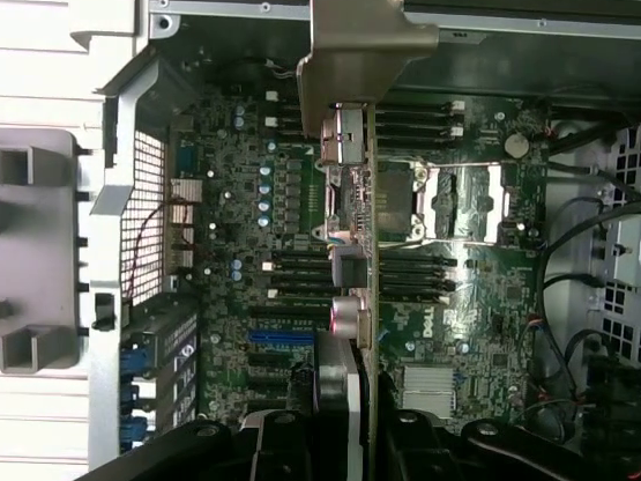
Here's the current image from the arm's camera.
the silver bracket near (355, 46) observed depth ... 3.7 inches
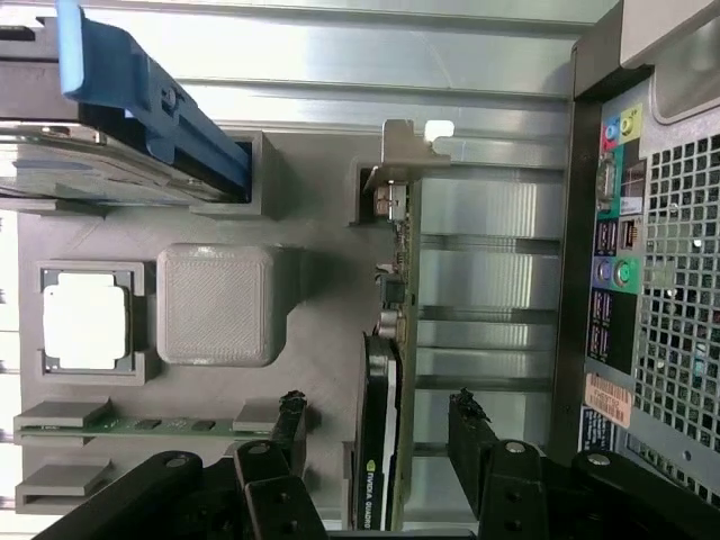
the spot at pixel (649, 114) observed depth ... 7.6 inches
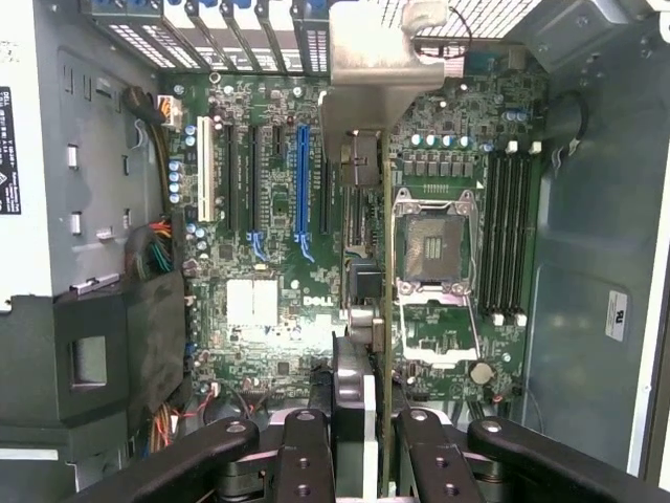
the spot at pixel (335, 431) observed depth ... 4.4 inches
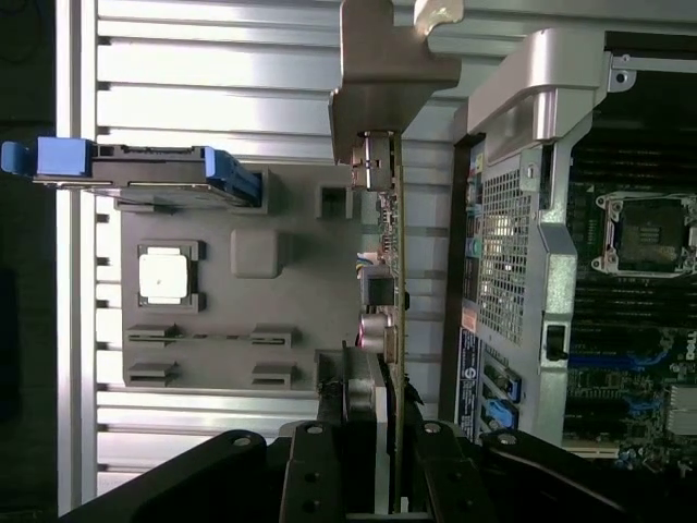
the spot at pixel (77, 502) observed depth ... 16.2 inches
